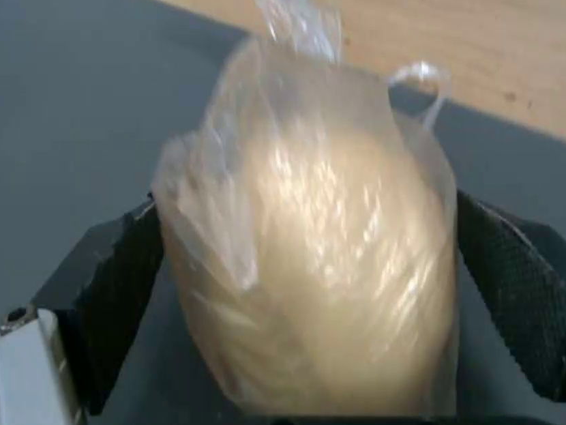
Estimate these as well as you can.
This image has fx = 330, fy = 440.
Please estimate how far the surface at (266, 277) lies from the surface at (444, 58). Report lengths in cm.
About 17.7 cm.

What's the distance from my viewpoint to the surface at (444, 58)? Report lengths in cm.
About 20.1 cm.

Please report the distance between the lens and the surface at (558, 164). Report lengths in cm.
About 15.5 cm.

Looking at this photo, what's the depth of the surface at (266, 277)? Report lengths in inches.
About 3.3 in.

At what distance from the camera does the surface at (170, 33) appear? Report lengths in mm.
About 200 mm.

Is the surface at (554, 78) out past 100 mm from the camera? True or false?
True.

